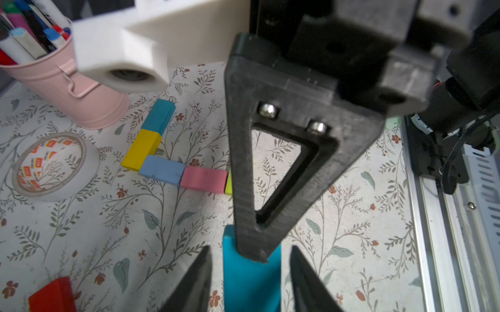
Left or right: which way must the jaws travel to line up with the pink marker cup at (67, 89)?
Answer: Left
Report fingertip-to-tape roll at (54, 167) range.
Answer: Approx. 13.5 inches
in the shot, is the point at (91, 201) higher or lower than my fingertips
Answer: Higher
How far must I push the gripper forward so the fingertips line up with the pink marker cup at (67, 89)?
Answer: Approx. 6.8 inches
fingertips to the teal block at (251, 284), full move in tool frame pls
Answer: Right 0.0 inches, down 0.3 inches and back 0.4 inches
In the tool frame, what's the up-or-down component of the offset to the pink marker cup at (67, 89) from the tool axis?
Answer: Up 2.3 inches
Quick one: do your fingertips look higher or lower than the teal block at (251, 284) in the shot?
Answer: Higher
